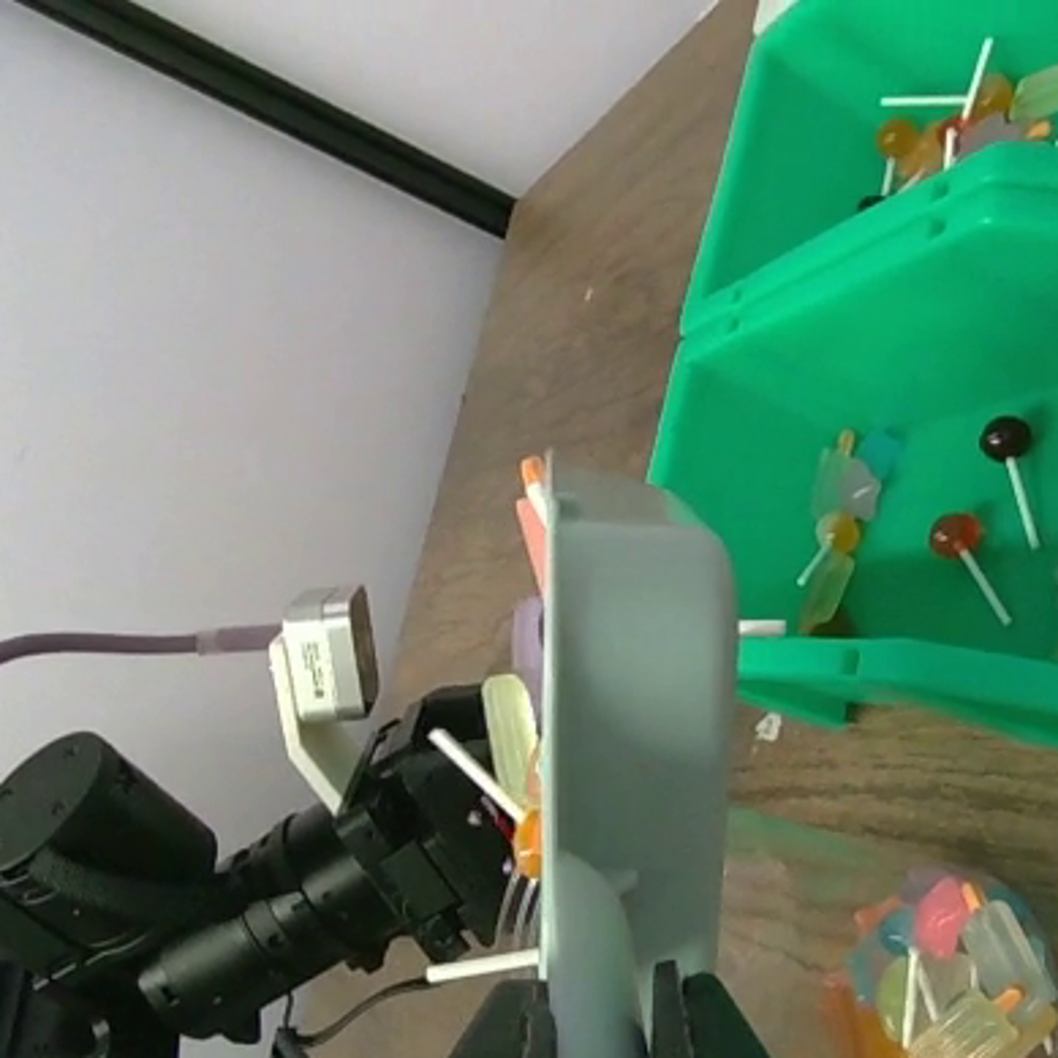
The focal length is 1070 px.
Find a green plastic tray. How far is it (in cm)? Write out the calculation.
Location: (1007, 300)
Edge pixels: (928, 703), (995, 185)
Size in pixels = √((995 - 928)² + (703 - 185)²) = 522 px
True size ≈ 12.4 cm
Distance from the camera = focal length × true size / size in pixels = 1070 × 12.4 / 522 = 25.4 cm
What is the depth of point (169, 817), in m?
0.368
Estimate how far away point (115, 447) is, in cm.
80.8
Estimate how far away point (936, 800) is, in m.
0.318
